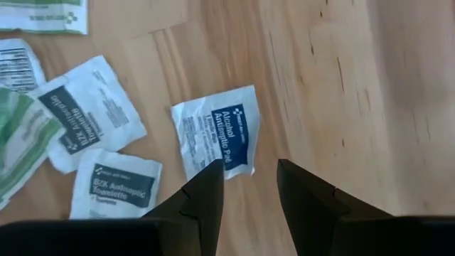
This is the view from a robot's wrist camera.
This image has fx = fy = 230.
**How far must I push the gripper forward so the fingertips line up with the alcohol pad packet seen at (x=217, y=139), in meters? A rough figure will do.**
0.03 meters

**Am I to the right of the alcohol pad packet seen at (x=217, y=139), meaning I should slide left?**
yes

